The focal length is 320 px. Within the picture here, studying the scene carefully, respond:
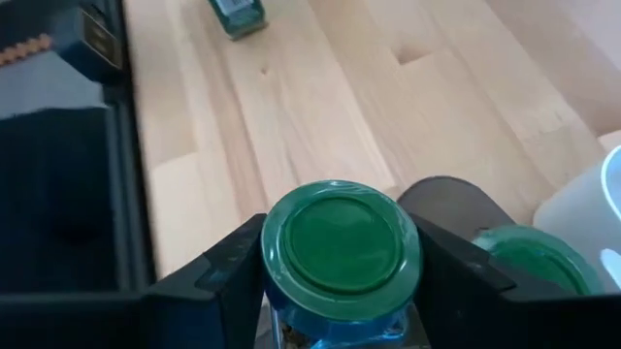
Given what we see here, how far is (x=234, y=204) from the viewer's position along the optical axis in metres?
0.244

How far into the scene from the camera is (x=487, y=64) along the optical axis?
0.251 meters

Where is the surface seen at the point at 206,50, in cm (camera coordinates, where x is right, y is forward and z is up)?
(-10.1, 30.5, 12.0)

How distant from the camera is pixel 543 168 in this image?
8.53 inches

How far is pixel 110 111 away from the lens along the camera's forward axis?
0.288 meters

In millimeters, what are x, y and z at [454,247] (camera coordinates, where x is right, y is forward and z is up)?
(35, 77, -18)

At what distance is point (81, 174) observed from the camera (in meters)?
0.489

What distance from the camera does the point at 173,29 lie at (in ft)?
1.060

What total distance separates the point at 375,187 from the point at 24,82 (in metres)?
1.867

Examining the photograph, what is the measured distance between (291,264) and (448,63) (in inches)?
9.56

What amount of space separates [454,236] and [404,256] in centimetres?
1.6

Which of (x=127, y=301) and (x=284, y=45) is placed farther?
(x=284, y=45)

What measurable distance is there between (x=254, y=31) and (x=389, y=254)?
28.4 cm

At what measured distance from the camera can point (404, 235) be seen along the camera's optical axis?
82 mm

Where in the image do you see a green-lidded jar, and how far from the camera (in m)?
[339, 237], 0.082 m

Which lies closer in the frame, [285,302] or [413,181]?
[285,302]

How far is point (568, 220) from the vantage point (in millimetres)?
164

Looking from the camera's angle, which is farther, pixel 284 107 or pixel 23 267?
pixel 23 267
